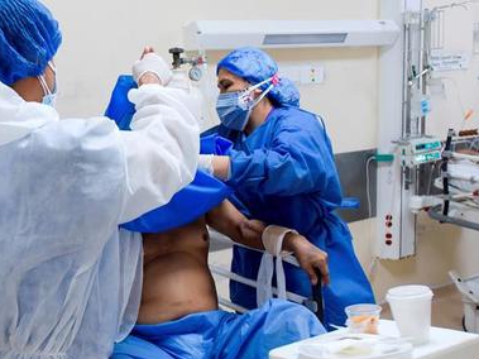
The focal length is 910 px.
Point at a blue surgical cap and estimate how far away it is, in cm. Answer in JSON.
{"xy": [259, 73], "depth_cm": 279.2}
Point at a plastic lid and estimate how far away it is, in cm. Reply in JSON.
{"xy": [410, 292], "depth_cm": 191.5}
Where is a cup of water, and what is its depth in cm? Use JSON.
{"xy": [412, 311], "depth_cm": 191.4}
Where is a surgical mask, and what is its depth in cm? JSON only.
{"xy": [240, 104], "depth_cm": 277.8}
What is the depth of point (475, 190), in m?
3.50
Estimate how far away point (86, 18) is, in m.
3.15
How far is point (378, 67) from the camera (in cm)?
394.2
